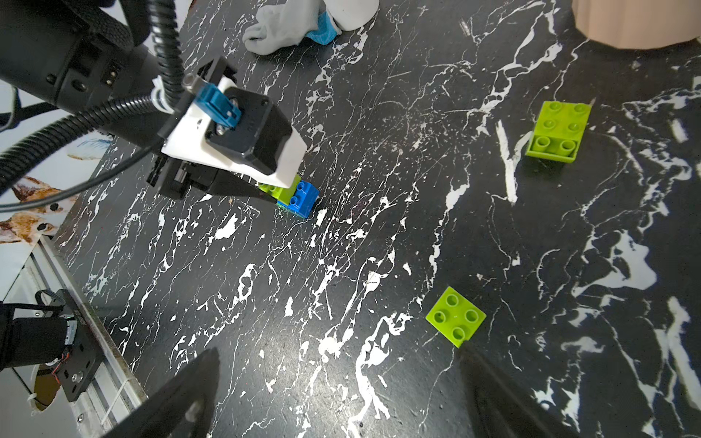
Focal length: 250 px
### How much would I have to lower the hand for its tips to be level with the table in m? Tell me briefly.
I'd estimate 0.144 meters.

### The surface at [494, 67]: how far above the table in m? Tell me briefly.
Its height is 0.000 meters.

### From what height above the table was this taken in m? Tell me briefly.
It's 0.242 meters up.

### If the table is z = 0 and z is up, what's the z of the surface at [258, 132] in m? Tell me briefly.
It's 0.168 meters up.

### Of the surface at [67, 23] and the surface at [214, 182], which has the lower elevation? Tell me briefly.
It's the surface at [214, 182].

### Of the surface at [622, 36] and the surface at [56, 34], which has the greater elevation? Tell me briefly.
The surface at [56, 34] is higher.

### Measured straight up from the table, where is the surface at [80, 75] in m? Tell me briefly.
It's 0.205 meters up.

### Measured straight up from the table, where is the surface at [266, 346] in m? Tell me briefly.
It's 0.000 meters up.

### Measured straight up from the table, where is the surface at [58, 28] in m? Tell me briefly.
It's 0.218 meters up.

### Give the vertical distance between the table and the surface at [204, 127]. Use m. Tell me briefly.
It's 0.174 meters up.

